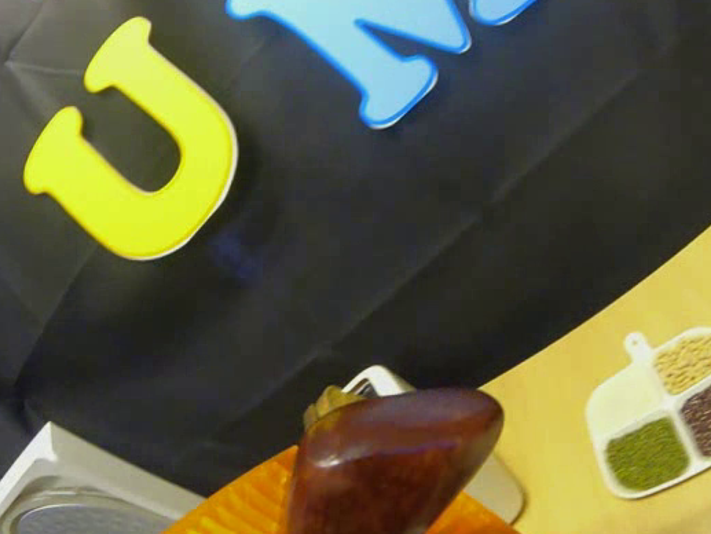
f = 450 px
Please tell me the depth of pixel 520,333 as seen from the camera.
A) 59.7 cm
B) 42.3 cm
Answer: A) 59.7 cm
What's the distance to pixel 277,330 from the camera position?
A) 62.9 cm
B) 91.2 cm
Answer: A) 62.9 cm
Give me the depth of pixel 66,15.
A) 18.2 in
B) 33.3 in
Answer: A) 18.2 in
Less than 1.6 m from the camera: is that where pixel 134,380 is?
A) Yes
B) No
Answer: A) Yes
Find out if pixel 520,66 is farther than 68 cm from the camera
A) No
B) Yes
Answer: A) No
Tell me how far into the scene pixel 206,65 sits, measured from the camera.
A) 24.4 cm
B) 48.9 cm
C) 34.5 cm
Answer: B) 48.9 cm
